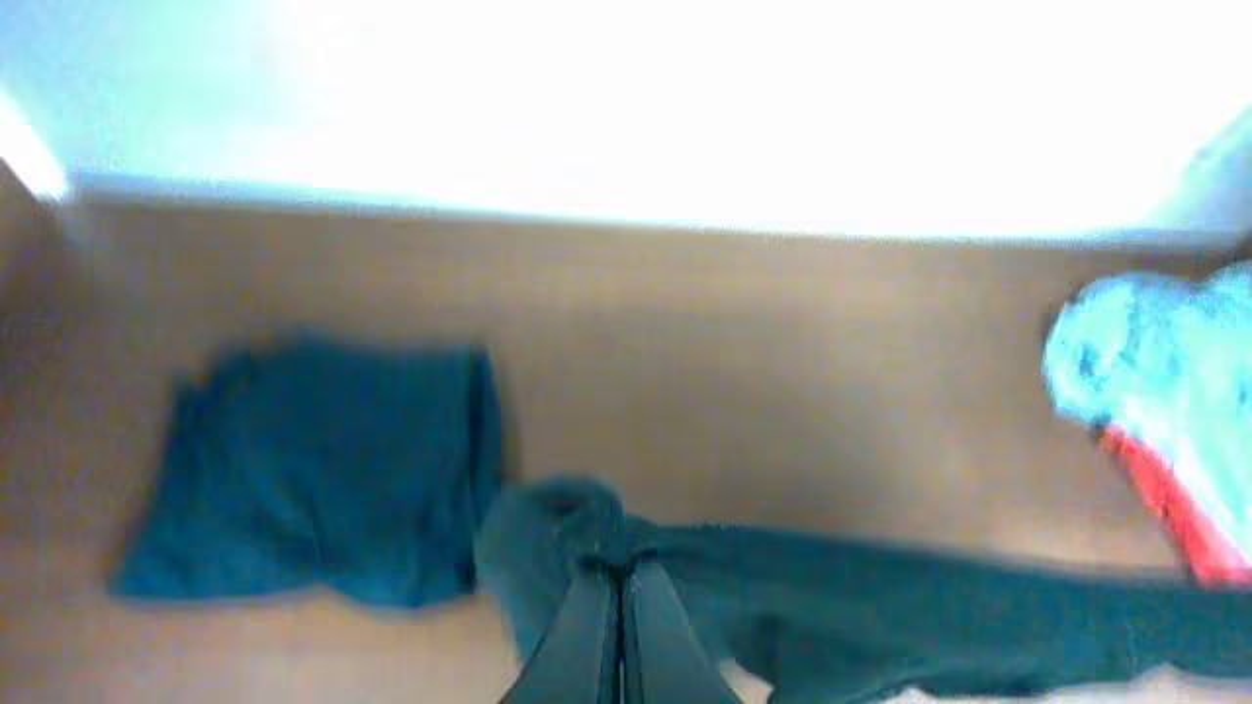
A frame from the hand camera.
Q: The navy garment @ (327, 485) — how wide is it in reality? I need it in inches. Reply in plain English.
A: The navy garment @ (327, 485) is approximately 10.8 inches in width.
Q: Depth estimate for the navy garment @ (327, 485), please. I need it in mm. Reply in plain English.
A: The z-distance from the camera to the navy garment @ (327, 485) is 527 millimeters.
